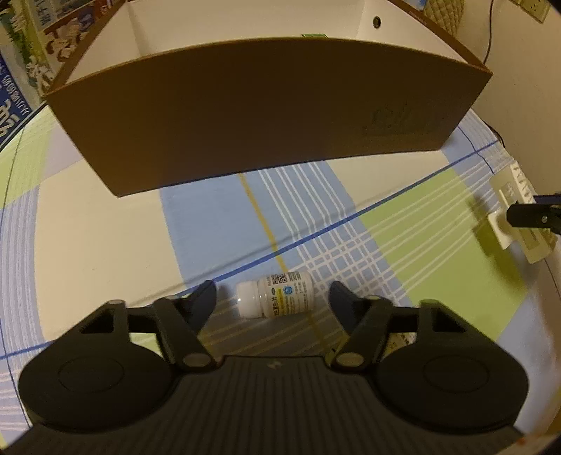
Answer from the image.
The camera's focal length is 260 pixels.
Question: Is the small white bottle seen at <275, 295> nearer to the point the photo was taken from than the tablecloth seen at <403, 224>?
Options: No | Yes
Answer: Yes

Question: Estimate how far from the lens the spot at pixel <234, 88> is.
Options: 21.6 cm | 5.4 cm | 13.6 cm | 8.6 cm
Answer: 13.6 cm

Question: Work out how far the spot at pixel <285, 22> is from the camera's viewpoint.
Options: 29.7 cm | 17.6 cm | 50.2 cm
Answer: 29.7 cm

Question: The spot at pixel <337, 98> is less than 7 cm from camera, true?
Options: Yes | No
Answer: No

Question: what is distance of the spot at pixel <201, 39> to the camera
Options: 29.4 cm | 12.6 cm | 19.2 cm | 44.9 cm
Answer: 29.4 cm

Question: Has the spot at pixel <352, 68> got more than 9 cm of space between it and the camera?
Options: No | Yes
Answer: Yes

